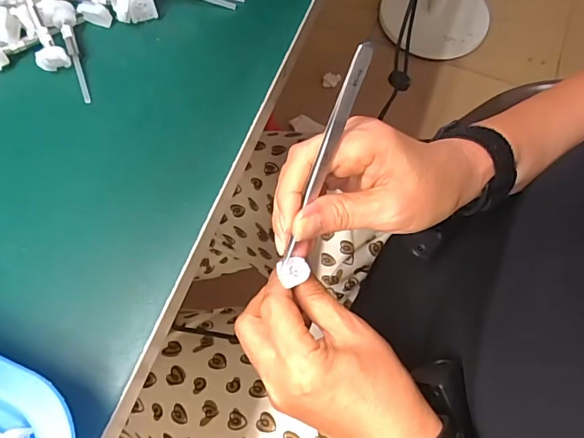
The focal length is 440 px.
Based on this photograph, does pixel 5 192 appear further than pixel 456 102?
No

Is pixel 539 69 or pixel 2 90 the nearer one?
pixel 2 90

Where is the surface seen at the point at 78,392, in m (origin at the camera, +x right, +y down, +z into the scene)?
(-0.098, 0.080, 0.202)

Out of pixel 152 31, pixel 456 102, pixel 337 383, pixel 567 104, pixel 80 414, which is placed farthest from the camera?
pixel 456 102

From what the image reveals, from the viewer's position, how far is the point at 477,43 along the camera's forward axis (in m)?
1.15

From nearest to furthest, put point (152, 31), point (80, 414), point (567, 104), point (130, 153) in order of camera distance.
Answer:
point (80, 414) < point (130, 153) < point (152, 31) < point (567, 104)

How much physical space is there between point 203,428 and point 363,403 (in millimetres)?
225

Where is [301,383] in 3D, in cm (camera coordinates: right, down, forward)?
(0.5, 8.6, 22.8)

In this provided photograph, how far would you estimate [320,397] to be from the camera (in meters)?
0.23

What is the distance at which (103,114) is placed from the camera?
0.26 m

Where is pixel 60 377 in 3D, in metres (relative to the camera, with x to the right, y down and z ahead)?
(-0.108, 0.074, 0.205)

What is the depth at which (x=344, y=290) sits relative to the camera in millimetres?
437

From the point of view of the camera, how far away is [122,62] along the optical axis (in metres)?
0.28

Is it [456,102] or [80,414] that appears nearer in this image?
[80,414]

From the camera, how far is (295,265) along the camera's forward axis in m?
0.27

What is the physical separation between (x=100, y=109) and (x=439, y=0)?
1089 mm

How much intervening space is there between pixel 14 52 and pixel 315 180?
203 millimetres

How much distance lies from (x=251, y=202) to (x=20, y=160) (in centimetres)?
27.3

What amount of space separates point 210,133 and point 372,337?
155mm

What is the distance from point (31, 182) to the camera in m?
0.24

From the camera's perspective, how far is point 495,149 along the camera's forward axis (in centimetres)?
28.5

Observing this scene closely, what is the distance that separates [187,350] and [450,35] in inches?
41.08

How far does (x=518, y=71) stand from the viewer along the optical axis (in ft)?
3.82
